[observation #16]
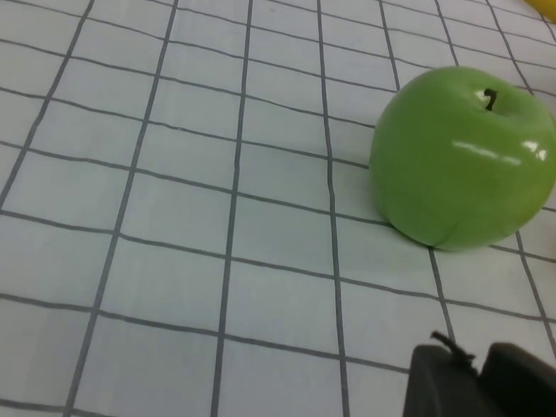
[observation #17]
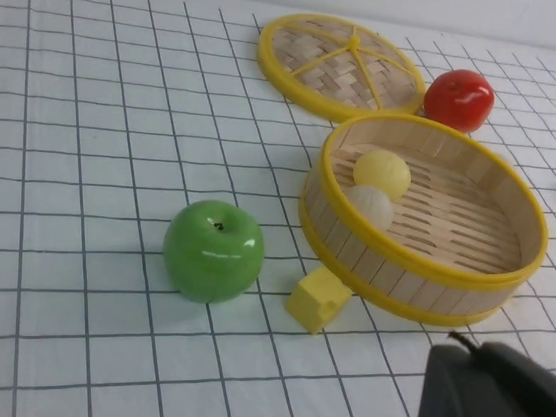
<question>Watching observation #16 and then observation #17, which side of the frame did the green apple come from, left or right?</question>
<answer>right</answer>
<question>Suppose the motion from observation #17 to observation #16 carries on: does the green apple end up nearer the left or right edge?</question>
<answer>right</answer>
